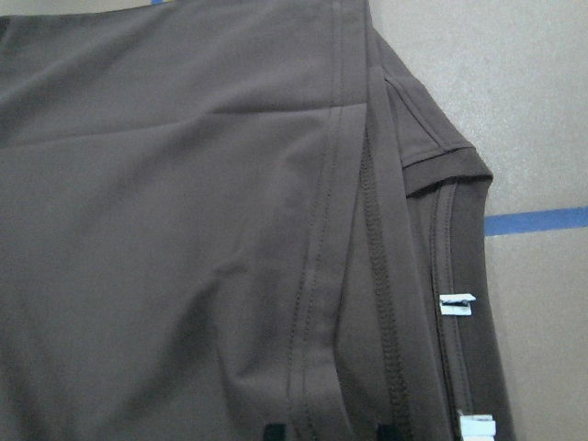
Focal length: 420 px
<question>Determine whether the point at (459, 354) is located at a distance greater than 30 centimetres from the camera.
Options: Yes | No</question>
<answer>No</answer>
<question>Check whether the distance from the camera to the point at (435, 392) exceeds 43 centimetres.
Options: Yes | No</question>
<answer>No</answer>
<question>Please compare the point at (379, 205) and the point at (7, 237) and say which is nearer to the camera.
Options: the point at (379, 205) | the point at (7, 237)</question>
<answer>the point at (379, 205)</answer>
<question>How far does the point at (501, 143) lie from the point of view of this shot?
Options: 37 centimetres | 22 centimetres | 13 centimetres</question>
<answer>22 centimetres</answer>
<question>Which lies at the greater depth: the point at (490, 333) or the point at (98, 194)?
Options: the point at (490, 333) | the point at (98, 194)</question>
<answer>the point at (98, 194)</answer>
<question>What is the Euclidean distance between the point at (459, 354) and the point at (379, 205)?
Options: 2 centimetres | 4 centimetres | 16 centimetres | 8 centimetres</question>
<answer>8 centimetres</answer>
